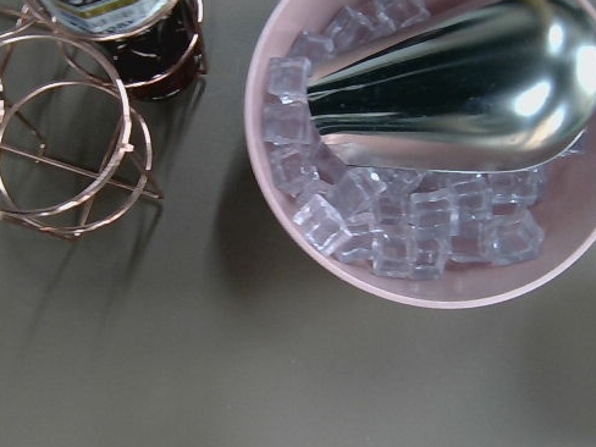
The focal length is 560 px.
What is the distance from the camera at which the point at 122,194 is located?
0.367 metres

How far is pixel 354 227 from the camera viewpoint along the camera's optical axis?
1.042 ft

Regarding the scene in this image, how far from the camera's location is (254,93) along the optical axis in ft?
0.948

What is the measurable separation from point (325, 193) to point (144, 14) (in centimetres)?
13.2

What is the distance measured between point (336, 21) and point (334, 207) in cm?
11.1

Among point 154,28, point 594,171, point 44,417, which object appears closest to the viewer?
point 154,28

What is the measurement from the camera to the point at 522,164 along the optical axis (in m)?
0.297

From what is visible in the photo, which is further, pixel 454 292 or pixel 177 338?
pixel 177 338

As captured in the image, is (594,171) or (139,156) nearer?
(594,171)

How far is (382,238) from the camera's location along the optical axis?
0.321 metres

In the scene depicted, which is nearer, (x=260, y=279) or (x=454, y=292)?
(x=454, y=292)

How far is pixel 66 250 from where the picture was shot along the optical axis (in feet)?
1.179

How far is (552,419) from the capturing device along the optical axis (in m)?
0.373

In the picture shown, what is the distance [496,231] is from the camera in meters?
0.320

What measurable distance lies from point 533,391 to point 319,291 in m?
0.153

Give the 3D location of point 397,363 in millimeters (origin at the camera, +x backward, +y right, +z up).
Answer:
(-369, 64, -91)

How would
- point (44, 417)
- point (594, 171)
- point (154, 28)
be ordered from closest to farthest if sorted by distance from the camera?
point (154, 28) → point (594, 171) → point (44, 417)

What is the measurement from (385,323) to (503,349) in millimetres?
80

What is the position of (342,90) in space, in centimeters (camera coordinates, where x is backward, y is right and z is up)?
(-29.5, 2.3, 6.9)

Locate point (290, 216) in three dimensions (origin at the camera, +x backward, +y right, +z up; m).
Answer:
(-0.312, -0.004, 0.004)

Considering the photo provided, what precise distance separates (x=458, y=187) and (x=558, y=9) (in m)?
0.101

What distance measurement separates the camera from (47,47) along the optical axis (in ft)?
1.236

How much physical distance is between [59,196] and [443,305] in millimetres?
251
